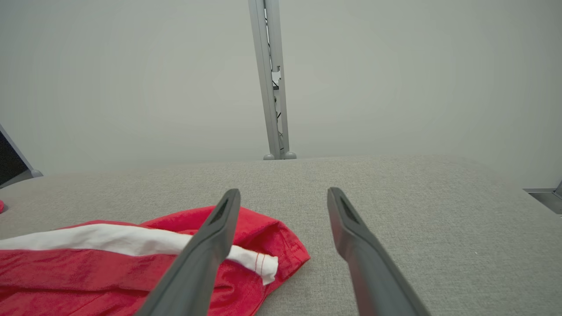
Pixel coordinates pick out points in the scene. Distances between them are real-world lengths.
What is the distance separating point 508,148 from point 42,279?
1.04 metres

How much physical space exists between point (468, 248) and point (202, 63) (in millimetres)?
681

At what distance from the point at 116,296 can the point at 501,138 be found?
96.0 centimetres

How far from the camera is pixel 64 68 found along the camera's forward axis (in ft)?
2.04

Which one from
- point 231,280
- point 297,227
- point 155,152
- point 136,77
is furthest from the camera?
point 155,152

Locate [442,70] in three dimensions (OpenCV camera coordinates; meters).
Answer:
(0.430, -0.275, 0.561)

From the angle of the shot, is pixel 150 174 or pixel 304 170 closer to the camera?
pixel 304 170

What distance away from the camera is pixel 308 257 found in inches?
7.66

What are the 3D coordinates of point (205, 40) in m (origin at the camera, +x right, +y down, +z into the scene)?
(-0.199, -0.355, 0.568)

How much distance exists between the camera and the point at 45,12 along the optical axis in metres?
0.54

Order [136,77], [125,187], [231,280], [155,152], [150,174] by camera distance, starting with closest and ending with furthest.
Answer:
[231,280] → [125,187] → [150,174] → [136,77] → [155,152]

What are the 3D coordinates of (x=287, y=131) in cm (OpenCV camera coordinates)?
(2.1, -13.8, 69.4)

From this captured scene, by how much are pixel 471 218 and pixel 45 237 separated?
0.43m

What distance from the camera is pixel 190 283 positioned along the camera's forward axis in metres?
0.06

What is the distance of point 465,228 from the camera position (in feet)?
0.80

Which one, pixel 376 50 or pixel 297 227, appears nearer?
pixel 297 227

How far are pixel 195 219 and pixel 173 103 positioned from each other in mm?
565

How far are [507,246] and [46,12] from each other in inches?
42.18

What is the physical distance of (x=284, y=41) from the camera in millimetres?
565

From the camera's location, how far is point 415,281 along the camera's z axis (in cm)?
19.5

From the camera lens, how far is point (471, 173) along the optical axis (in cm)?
34.4

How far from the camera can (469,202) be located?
282mm

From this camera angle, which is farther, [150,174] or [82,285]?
[150,174]
